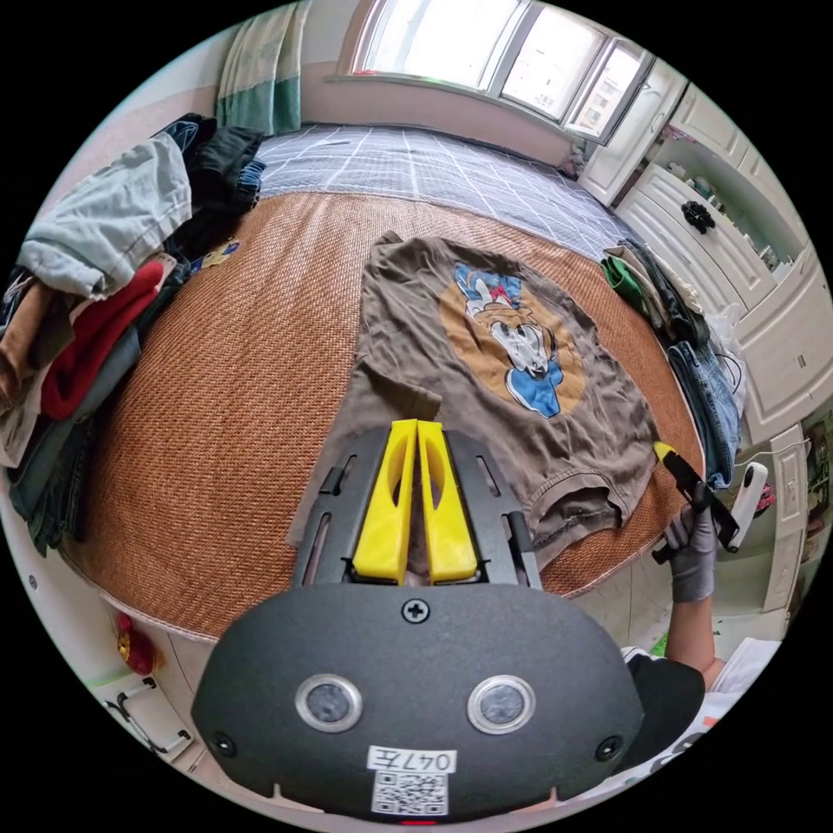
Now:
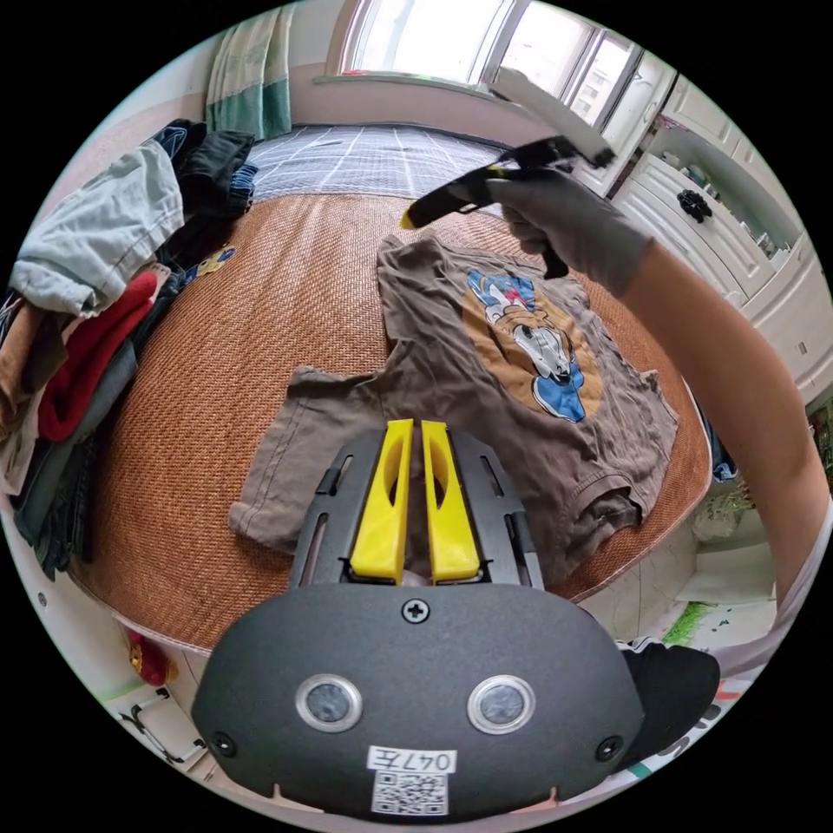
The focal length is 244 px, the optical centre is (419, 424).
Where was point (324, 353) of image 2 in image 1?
[320, 346]
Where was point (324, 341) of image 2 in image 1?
[321, 335]
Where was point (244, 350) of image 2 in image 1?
[244, 340]
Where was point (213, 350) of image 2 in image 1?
[214, 339]
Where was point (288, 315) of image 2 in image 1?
[288, 309]
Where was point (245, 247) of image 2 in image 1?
[249, 242]
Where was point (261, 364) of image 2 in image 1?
[260, 355]
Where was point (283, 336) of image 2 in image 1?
[282, 328]
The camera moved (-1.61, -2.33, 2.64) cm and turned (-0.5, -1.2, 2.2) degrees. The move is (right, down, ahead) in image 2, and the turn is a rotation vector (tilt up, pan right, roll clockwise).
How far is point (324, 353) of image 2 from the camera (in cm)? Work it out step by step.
Match in image 1: (320, 346)
Lens distortion: small
With the camera's turn undone = (320, 346) rotated by (0.5, 1.2, -2.2) degrees = (323, 348)
Disparity in y = 348 − 353 = -5 px, too small to triangulate
Depth by eye ≈ 68.4 cm
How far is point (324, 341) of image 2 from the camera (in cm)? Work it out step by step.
Match in image 1: (321, 335)
Lens distortion: too large to triangulate
Depth by eye ≈ 70.0 cm
